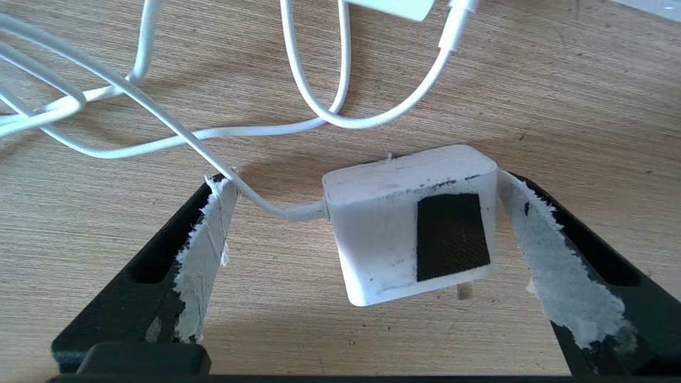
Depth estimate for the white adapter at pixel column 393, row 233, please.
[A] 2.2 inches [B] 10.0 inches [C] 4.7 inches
[C] 4.7 inches

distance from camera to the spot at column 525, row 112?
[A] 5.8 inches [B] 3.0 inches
[A] 5.8 inches

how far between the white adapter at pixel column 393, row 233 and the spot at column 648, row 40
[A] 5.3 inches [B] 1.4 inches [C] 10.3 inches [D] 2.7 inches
[A] 5.3 inches

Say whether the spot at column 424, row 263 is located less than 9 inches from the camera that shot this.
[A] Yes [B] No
[A] Yes

